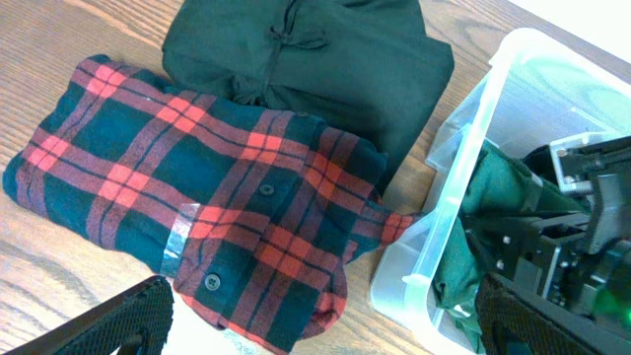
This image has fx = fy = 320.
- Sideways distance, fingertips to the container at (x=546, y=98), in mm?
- To be in line with the container at (x=546, y=98), the fingertips should slide 226 mm to the right.
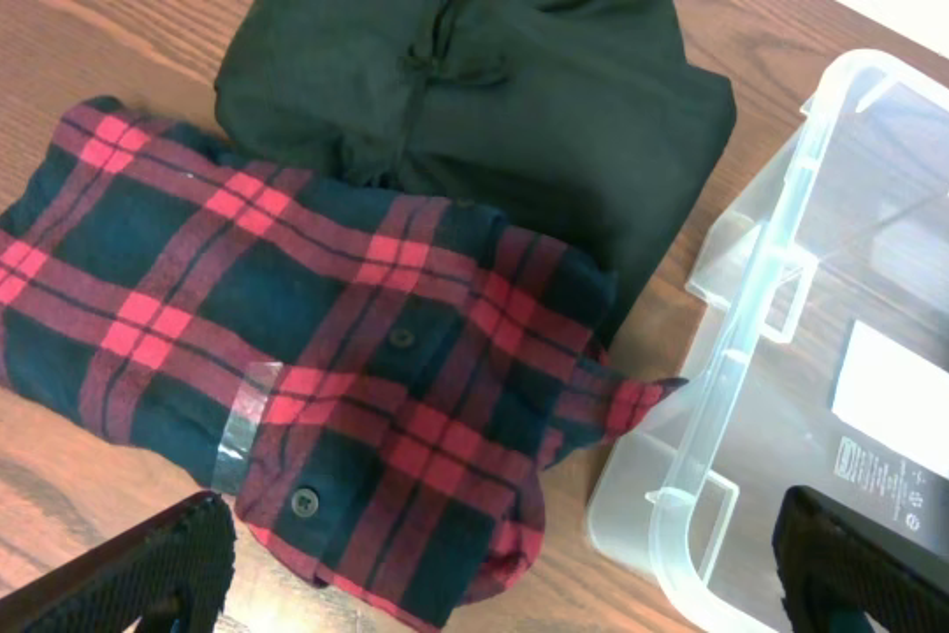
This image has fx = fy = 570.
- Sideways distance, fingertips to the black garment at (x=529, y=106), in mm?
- To be in line with the black garment at (x=529, y=106), the fingertips should slide 22 mm to the right.
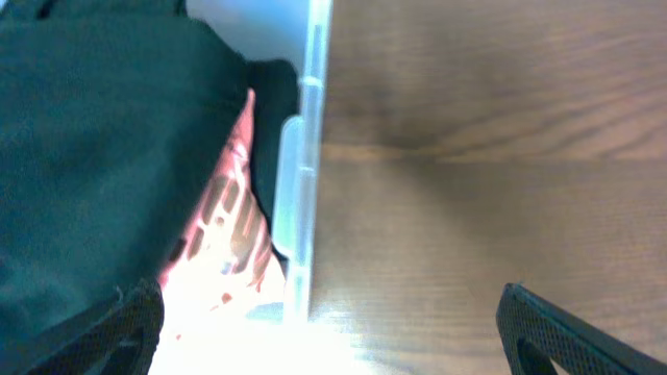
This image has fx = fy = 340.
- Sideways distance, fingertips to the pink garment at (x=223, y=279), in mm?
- To be in line with the pink garment at (x=223, y=279), the fingertips should slide 71 mm to the left.
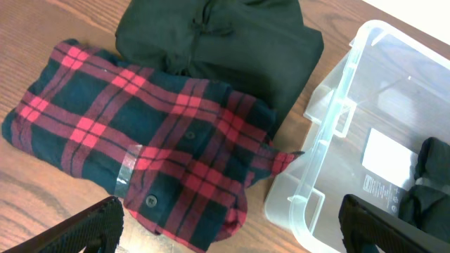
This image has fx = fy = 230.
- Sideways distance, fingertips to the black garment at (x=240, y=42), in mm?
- To be in line with the black garment at (x=240, y=42), the fingertips should slide 20 mm to the right.
